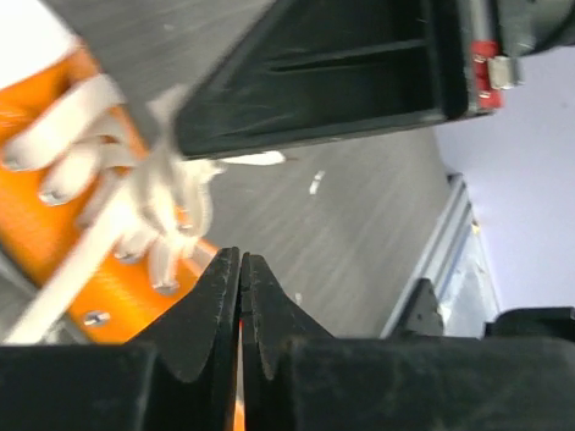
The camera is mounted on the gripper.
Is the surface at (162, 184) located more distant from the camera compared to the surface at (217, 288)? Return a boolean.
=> True
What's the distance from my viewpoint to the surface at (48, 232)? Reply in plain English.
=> I'd say 0.172 m.
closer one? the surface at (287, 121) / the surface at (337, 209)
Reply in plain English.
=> Closer: the surface at (287, 121)
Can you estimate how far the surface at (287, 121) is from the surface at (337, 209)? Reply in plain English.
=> Looks like 0.267 m.
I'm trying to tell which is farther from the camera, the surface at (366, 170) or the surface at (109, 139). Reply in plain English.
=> Farther: the surface at (366, 170)
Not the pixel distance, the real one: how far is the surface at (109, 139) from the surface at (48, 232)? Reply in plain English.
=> Around 0.039 m, point to point.
